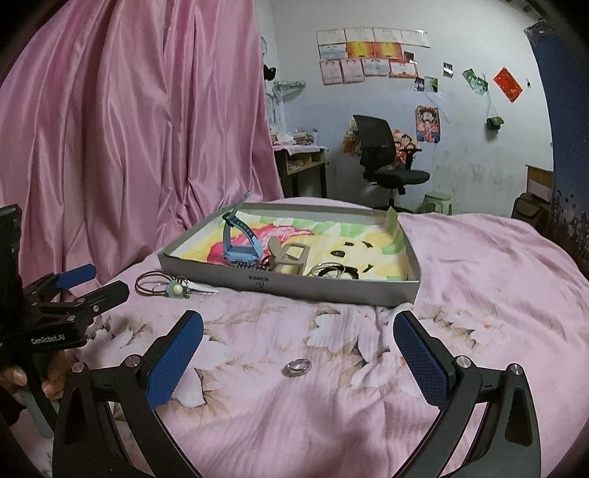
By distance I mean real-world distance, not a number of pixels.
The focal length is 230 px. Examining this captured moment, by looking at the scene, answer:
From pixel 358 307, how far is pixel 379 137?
1.860 meters

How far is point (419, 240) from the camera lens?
371mm

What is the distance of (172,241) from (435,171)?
7.348 feet

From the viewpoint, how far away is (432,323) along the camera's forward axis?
194 millimetres

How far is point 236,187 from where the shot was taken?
1.010 meters

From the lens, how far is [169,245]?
310 millimetres

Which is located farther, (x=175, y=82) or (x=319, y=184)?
(x=319, y=184)

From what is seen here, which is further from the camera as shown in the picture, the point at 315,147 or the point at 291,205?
the point at 315,147

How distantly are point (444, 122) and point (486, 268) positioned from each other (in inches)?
82.17

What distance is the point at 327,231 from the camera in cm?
41.3

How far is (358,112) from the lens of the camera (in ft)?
5.902

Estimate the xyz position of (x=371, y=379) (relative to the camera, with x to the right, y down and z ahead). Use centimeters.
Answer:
(5.8, 10.2, 14.7)

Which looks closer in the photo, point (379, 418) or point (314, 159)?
point (379, 418)

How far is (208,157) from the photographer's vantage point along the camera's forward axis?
3.054 ft

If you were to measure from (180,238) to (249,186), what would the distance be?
2.541 ft

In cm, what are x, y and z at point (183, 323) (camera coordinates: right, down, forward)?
(-5.1, 3.4, 8.9)

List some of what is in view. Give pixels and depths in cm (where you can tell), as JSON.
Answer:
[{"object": "yellow bead charm", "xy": [177, 289], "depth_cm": 23.2}, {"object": "desk", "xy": [300, 162]}, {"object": "black office chair", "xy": [386, 162], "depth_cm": 179.5}, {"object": "small silver ring", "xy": [297, 367]}, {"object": "blue watch", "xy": [241, 248], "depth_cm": 32.7}, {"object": "shallow grey tray", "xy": [316, 285], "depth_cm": 23.6}]

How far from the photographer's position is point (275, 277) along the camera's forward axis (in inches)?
9.57
